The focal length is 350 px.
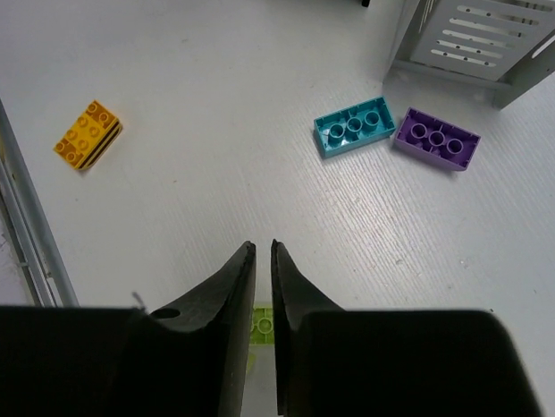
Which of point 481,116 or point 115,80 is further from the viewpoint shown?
point 115,80

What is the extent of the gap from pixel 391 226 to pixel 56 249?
1.049 ft

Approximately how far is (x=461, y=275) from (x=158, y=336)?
1.020 ft

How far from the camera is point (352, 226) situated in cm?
31.3

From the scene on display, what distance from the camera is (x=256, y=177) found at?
328 millimetres

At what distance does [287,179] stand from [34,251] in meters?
0.26

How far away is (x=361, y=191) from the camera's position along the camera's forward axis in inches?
12.44

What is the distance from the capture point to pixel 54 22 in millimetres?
373

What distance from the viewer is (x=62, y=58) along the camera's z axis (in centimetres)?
36.7

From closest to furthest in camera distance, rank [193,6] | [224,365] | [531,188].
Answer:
1. [224,365]
2. [531,188]
3. [193,6]

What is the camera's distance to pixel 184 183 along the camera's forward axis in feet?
1.10

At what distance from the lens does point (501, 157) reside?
1.005 ft

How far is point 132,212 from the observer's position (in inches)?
13.26

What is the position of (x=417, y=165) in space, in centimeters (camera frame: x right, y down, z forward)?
(12.6, -3.9, 31.3)

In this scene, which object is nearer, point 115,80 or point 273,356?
point 273,356

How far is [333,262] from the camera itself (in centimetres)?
31.1

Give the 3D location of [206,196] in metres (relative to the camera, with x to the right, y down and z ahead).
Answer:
(-0.067, -0.011, 0.331)

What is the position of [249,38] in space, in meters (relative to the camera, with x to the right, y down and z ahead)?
(-0.027, -0.169, 0.347)

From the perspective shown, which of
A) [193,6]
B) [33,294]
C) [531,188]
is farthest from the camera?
[193,6]

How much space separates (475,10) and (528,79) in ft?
0.28

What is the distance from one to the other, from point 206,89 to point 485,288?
0.31 metres

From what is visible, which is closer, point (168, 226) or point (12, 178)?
point (168, 226)

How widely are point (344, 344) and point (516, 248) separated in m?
0.33
